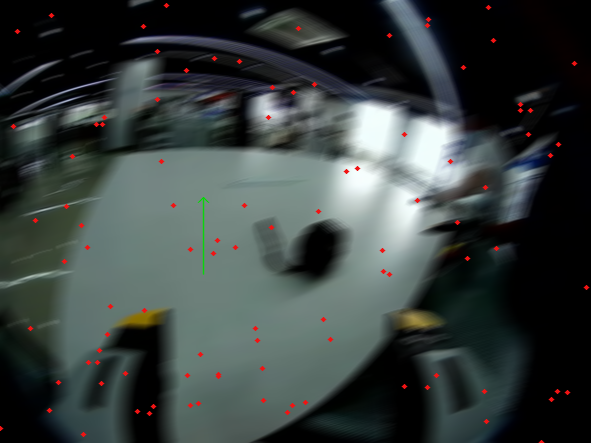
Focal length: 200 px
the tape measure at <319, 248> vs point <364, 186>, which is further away The more distant is point <364, 186>.
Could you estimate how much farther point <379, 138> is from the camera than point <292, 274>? Approximately 503.9 centimeters.
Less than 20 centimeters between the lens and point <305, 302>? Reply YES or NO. NO.
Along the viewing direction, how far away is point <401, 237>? The camera is 55.8 centimeters from point <401, 237>.
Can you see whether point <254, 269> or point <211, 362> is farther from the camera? Point <254, 269>, by depth.
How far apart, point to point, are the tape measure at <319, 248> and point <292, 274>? About 6.4 centimeters apart.
